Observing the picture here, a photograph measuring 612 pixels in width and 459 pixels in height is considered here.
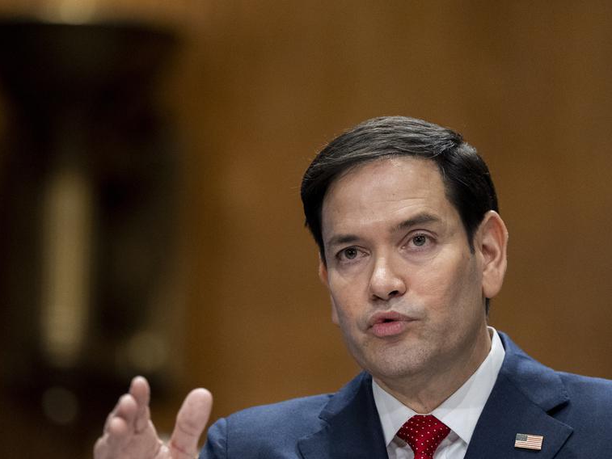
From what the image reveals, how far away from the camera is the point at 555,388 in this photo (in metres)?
5.14

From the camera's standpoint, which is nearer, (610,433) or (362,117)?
(610,433)

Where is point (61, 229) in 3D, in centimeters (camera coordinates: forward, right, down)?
(891, -92, 0)

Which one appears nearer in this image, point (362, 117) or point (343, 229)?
point (343, 229)

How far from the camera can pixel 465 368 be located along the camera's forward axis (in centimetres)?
517

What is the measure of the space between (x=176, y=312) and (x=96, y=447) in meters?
4.52

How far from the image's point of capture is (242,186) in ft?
29.8

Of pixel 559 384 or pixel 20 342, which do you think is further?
pixel 20 342

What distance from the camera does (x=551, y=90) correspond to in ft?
29.3

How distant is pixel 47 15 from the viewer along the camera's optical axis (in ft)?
27.4

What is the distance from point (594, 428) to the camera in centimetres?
491

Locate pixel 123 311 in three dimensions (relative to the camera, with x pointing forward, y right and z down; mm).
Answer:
(8948, -689, 309)

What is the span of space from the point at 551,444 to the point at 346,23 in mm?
4410

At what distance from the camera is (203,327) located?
9.09 meters

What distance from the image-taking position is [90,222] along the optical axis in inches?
353

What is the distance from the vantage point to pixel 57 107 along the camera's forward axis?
8.82 m

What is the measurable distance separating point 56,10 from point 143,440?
4.06m

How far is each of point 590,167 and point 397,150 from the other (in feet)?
12.4

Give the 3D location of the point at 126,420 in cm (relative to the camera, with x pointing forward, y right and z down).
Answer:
(438, -33, 35)

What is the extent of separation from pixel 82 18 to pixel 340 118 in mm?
1179

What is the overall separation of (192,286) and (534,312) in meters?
1.32
